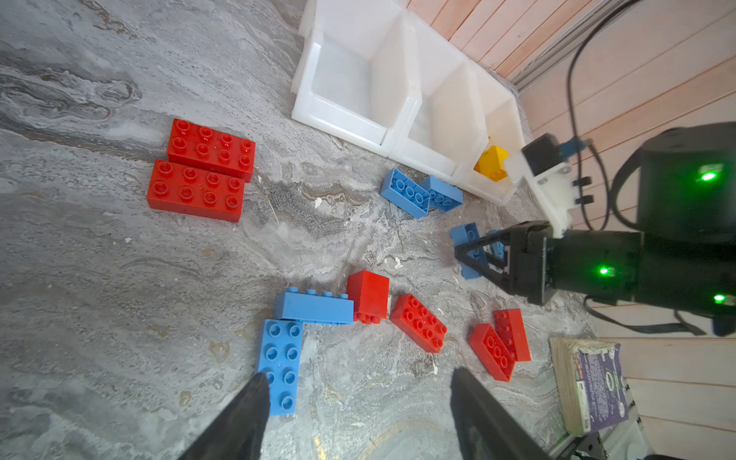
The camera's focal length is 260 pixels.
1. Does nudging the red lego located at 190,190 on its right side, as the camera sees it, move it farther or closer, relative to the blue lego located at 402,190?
farther
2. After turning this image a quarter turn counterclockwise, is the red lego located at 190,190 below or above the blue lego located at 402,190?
below
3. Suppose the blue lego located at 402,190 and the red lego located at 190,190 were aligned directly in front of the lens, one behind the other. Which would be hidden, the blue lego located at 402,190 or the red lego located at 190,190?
the blue lego
